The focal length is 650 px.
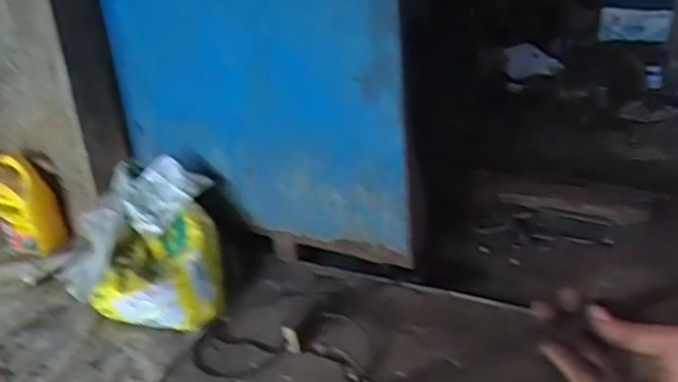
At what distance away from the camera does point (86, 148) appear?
1873mm

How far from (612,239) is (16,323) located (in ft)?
5.064

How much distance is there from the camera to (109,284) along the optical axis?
1537 millimetres

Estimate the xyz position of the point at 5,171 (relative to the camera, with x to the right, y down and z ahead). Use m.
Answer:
(-0.964, -0.055, 1.898)

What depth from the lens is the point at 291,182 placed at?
1663mm

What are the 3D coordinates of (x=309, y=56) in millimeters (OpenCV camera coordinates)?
(-66, -304, 1485)

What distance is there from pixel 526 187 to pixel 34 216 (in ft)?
4.835

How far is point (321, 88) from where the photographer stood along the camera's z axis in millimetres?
1509

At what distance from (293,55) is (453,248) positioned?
635 mm

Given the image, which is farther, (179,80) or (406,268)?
(179,80)

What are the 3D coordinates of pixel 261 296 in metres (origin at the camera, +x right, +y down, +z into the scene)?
(-0.195, 0.266, 1.646)

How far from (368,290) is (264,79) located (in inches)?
22.85

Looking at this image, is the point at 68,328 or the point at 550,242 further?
the point at 550,242

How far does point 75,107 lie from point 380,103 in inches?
36.35

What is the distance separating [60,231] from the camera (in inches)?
77.43

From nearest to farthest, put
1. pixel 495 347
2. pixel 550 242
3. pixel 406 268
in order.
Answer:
pixel 495 347, pixel 406 268, pixel 550 242

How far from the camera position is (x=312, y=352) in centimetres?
138.4

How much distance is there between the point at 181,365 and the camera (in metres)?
1.370

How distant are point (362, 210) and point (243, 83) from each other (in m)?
0.451

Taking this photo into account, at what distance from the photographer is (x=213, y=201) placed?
1736mm

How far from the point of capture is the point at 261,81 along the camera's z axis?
5.370 feet

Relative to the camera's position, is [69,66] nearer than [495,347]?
No

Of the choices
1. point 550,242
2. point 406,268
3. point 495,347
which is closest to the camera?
point 495,347
